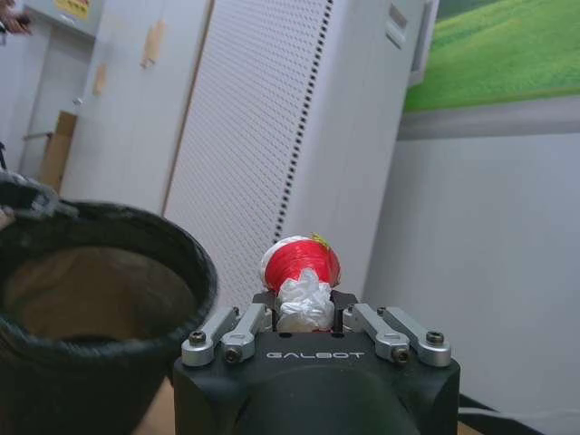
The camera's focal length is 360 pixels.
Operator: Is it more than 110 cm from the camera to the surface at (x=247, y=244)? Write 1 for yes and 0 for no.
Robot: 0
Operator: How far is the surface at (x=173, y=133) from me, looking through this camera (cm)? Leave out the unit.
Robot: 106.6
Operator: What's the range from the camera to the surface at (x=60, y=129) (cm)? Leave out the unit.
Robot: 214.2
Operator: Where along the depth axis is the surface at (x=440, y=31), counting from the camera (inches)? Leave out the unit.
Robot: 39.8
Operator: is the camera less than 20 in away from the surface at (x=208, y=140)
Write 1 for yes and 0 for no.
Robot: 0
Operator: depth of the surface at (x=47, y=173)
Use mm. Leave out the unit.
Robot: 2132
